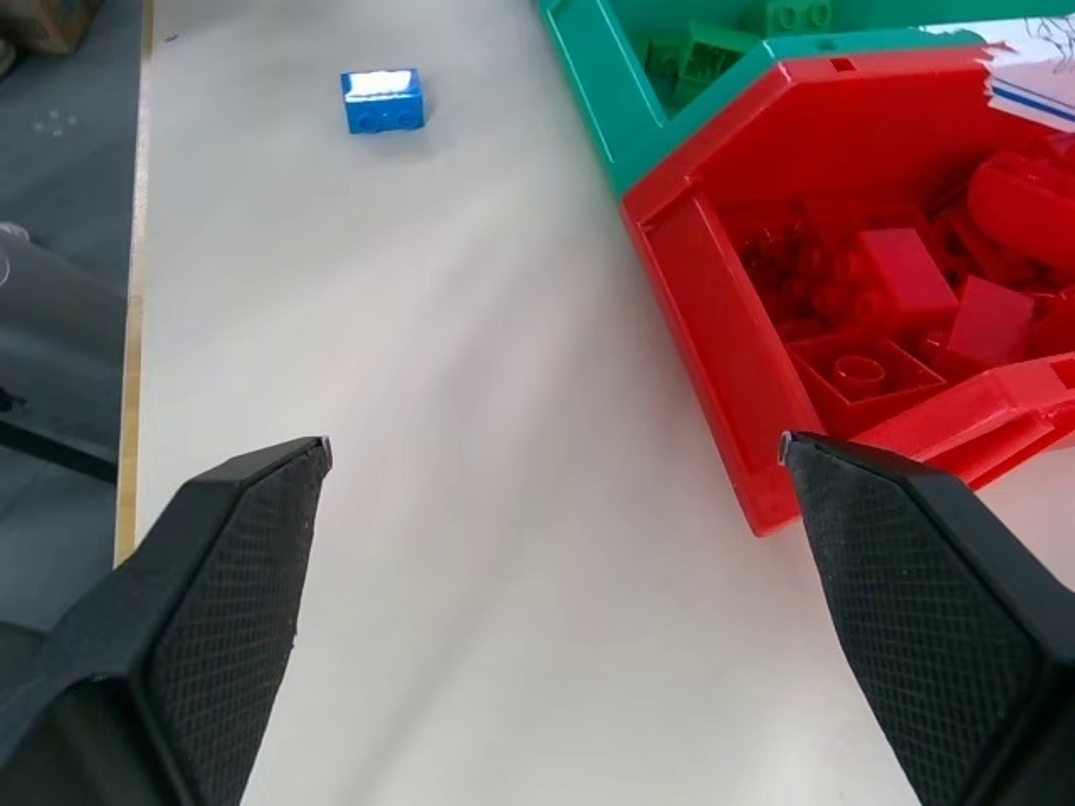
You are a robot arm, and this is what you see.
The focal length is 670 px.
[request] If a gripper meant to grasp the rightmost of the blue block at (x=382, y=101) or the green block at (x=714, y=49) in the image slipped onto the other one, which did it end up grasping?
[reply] The blue block.
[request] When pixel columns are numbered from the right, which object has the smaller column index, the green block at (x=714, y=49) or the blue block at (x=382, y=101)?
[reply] The green block.
